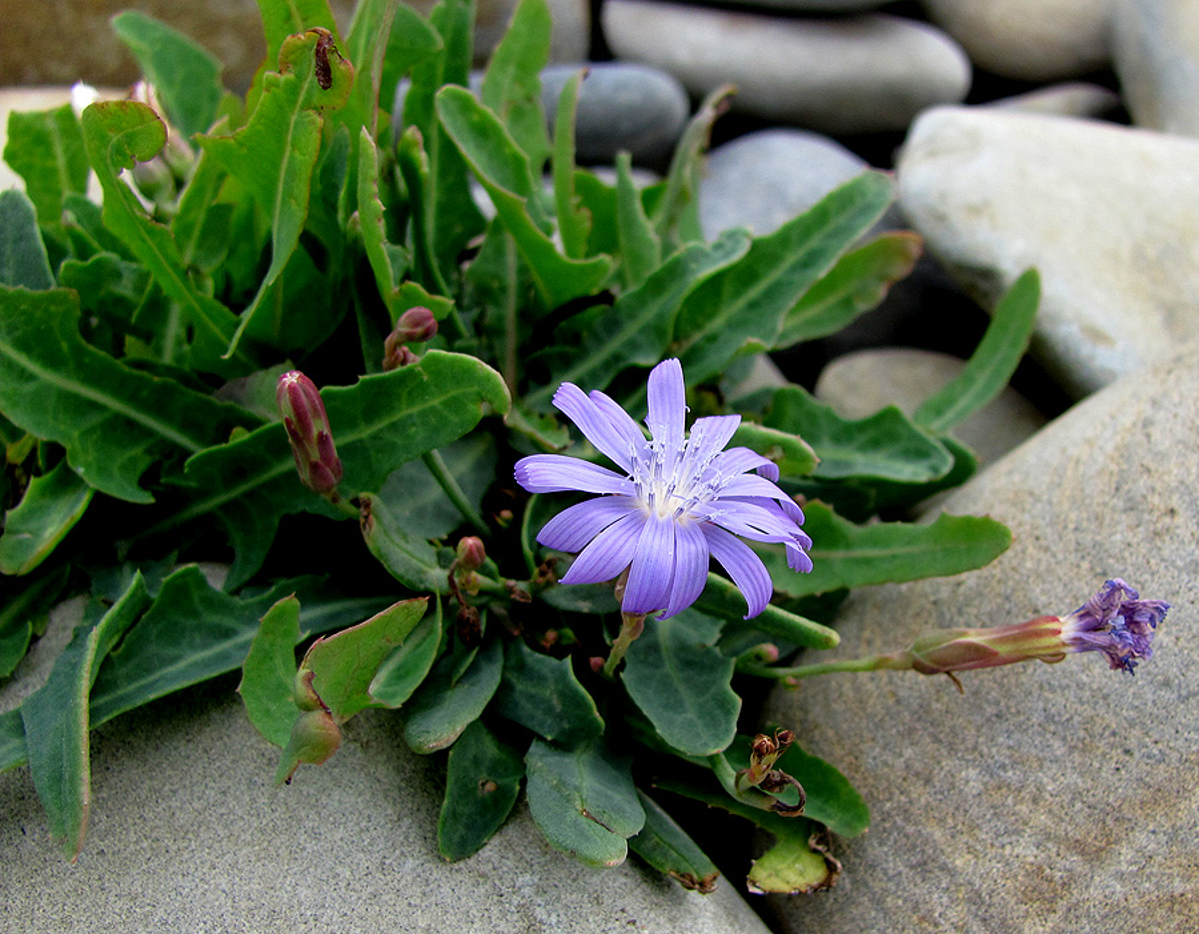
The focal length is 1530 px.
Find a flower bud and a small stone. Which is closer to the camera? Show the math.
Flower bud: at (308, 432), depth ~ 18.2 cm
Small stone: at (917, 385), depth ~ 30.7 cm
Depths: 18.2 < 30.7
Answer: flower bud
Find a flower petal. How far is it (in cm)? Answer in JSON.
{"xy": [568, 476], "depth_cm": 17.1}
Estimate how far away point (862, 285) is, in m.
0.264
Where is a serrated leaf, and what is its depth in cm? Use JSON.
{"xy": [359, 439], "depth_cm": 20.3}
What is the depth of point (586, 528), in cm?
17.1
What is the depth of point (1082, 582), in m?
0.218
